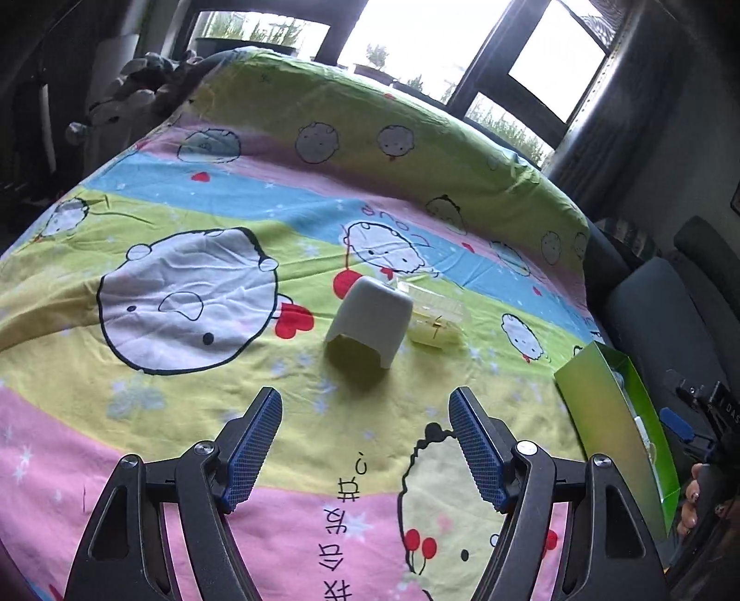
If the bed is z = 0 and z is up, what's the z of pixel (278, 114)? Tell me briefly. Measured up from the bed, pixel (278, 114) is at 71 millimeters.
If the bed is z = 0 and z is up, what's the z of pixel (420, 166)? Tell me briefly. Measured up from the bed, pixel (420, 166) is at 60 millimeters.
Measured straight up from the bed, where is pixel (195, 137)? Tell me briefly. Relative to the bed, the height of pixel (195, 137) is 27 millimeters.
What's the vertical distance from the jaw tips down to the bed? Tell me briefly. The tool tip's height over the bed is 57 millimeters.
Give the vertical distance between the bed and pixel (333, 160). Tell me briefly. Measured up from the bed, pixel (333, 160) is at 19 millimeters.
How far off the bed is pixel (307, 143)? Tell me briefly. Pixel (307, 143) is 35 millimeters above the bed.
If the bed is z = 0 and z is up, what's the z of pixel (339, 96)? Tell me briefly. Measured up from the bed, pixel (339, 96) is at 127 millimeters.
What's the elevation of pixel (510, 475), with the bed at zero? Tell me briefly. Pixel (510, 475) is 108 millimeters above the bed.
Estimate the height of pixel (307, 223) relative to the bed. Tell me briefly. Measured up from the bed, pixel (307, 223) is at 0 millimeters.
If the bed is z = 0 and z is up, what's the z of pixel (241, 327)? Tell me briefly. Measured up from the bed, pixel (241, 327) is at 0 millimeters.
